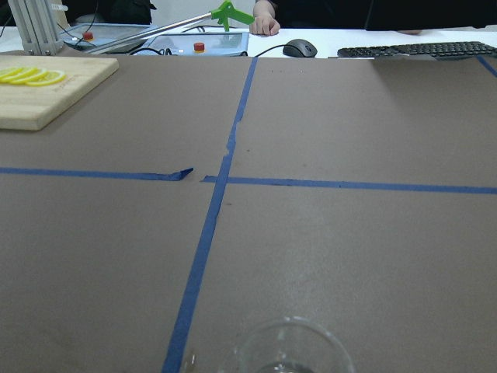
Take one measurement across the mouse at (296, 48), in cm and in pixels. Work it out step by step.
Real size ≈ 9.0 cm
Opposite edges: (283, 48), (315, 48)
Apparent size = 315 - 283 = 32 px
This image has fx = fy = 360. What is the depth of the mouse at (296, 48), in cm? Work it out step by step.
Distance from the camera = focal length × real size / apparent size = 360 × 9.0 / 32 = 101.2 cm
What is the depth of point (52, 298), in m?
0.24
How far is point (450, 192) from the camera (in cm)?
33.5
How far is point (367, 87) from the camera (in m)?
0.55
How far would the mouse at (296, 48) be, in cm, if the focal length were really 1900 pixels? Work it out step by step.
Distance from the camera = focal length × real size / apparent size = 1900 × 9.0 / 32 = 534.4 cm
